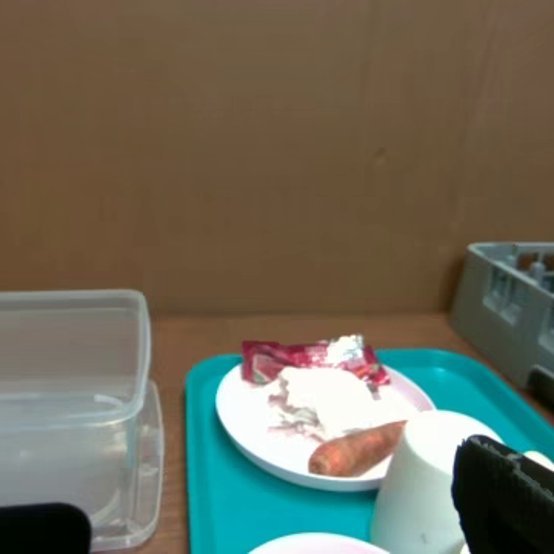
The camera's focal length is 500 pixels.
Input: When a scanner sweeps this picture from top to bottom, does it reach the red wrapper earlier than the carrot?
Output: Yes.
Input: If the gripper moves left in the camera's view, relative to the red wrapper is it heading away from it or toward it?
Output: Away from it.
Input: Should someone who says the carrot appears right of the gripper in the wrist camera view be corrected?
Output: No.
